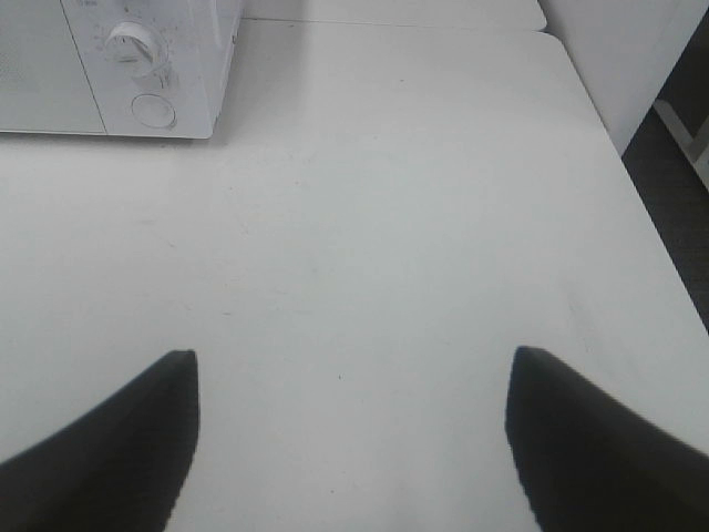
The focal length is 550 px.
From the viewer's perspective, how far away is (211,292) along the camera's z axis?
0.422 metres

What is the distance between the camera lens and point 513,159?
0.545 meters

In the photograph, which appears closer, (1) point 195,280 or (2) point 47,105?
(1) point 195,280

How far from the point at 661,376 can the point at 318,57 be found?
46.7 centimetres

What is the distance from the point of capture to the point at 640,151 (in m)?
1.676

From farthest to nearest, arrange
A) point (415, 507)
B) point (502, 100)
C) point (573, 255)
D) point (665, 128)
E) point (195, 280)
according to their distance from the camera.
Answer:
point (665, 128) > point (502, 100) > point (573, 255) > point (195, 280) > point (415, 507)

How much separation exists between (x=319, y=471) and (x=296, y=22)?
1.748 ft

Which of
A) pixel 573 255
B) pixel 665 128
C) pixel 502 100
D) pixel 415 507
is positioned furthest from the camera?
pixel 665 128

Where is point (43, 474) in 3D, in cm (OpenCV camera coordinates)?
(-4.0, 2.9, 7.1)

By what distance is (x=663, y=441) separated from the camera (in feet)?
0.268

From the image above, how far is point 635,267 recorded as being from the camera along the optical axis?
466 mm

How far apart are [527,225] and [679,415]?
184 mm

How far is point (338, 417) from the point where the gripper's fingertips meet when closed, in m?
0.259

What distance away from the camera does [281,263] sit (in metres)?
0.444

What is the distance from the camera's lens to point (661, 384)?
1.306ft

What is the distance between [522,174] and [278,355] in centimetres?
29.4

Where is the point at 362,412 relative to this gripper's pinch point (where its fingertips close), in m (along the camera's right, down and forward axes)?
(0.006, 0.081, 0.249)

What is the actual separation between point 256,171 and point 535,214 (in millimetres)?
256

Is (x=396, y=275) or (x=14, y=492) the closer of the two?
(x=14, y=492)

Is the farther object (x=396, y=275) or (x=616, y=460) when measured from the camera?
(x=396, y=275)

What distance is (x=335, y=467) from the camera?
346 millimetres

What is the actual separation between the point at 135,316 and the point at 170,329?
0.029 meters

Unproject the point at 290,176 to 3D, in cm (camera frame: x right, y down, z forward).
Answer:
(-5.8, -6.2, 50.8)

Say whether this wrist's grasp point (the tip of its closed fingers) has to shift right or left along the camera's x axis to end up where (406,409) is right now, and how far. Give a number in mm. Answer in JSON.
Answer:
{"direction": "right", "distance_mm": 35}

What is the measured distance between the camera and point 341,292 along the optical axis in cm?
42.9

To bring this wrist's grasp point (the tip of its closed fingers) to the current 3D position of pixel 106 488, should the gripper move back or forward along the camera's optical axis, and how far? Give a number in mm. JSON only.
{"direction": "back", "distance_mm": 43}

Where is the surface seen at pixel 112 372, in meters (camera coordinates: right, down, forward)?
(-0.163, 0.087, 0.377)
